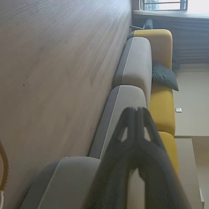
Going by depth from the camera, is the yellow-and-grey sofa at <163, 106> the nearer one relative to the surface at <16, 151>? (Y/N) N
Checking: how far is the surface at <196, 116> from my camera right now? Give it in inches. 112.3 in
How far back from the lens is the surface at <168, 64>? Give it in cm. 307.7 cm
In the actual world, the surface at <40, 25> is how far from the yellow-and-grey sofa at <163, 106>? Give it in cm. 185.8 cm
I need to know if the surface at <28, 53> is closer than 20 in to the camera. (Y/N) N
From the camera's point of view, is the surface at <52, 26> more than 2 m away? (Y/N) N
